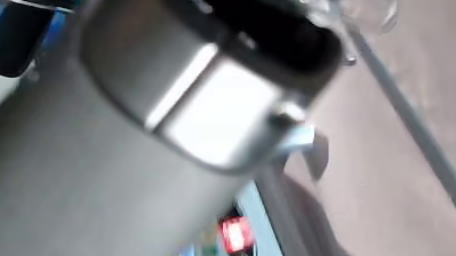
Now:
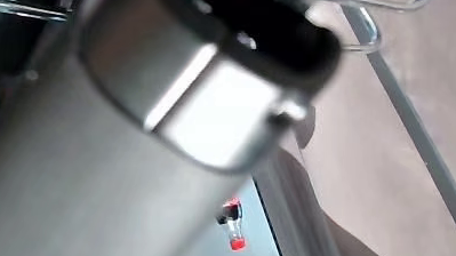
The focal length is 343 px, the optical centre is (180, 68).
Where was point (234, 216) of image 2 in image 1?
[249, 255]
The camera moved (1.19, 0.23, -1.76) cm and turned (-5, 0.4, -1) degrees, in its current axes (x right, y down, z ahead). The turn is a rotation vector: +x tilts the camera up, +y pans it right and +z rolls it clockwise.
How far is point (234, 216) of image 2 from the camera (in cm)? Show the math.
Same point in image 1: (249, 255)
Lens distortion: small
With the camera's turn undone = (249, 255) rotated by (5, -0.4, 1) degrees = (241, 219)
Parallax in x = 241 - 234 = 7 px, too small to triangulate
Depth by eye ≈ 64.6 cm
